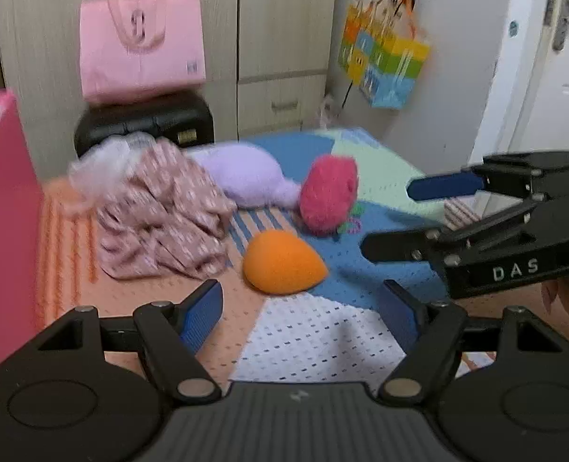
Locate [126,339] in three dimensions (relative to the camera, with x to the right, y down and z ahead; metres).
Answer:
(-0.046, 0.032, 0.092)

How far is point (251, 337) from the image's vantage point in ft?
0.669

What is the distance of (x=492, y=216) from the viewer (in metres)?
0.155

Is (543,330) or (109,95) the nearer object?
(543,330)

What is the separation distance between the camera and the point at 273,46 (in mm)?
1007

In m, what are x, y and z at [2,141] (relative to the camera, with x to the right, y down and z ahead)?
(-0.199, -0.057, 0.181)

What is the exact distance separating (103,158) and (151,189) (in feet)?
0.193

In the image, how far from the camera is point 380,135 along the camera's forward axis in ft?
3.330

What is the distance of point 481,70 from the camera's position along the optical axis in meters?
0.616

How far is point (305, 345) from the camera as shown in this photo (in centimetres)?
20.2

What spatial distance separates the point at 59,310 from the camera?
200mm

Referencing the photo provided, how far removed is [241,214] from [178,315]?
7.11 inches

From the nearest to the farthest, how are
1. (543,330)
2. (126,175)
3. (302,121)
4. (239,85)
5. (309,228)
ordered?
(543,330)
(126,175)
(309,228)
(239,85)
(302,121)

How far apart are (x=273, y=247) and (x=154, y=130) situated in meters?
0.670

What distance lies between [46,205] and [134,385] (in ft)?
0.982

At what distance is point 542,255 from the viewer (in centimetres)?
11.9

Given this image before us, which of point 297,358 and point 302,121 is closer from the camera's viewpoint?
point 297,358

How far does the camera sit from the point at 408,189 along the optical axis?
0.247 metres

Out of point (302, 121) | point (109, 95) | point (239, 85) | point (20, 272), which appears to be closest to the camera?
point (20, 272)

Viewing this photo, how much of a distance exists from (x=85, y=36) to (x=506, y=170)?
34.75 inches

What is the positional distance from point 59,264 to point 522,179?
333 millimetres

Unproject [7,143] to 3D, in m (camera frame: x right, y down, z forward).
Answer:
(-0.207, -0.060, 0.196)
